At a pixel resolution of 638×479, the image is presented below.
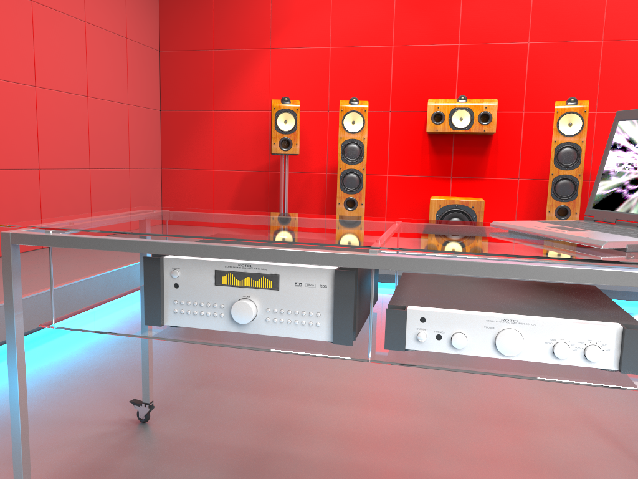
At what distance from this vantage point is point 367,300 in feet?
3.93

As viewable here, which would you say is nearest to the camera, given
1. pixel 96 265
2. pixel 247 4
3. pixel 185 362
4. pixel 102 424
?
pixel 102 424

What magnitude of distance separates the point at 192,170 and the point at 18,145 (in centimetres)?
169

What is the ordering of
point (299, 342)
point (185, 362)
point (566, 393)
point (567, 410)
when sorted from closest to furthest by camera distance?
point (299, 342), point (567, 410), point (566, 393), point (185, 362)

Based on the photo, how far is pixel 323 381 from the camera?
6.99 feet

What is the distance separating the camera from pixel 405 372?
2241mm

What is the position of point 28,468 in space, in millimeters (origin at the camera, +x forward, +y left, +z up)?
(1229, 646, -509)

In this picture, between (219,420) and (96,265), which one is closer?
(219,420)

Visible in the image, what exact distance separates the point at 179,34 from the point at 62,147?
1.63m

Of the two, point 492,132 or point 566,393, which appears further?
point 492,132

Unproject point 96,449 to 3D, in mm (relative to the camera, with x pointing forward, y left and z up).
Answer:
(1589, 639, -605)

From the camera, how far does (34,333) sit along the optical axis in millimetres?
2612

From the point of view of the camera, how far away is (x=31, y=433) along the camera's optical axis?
1.68 metres

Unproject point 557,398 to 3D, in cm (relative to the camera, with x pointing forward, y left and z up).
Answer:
(203, -88, -58)

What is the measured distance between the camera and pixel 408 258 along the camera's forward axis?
3.13 ft

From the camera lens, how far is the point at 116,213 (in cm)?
143

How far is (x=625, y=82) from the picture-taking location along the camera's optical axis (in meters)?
3.96

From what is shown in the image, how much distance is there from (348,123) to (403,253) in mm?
1006

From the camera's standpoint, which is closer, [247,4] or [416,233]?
[416,233]

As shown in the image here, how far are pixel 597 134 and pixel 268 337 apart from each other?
3.75 metres

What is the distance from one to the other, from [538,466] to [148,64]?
13.8 ft

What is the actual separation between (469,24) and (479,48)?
0.19 m

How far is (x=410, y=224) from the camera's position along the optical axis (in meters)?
1.34
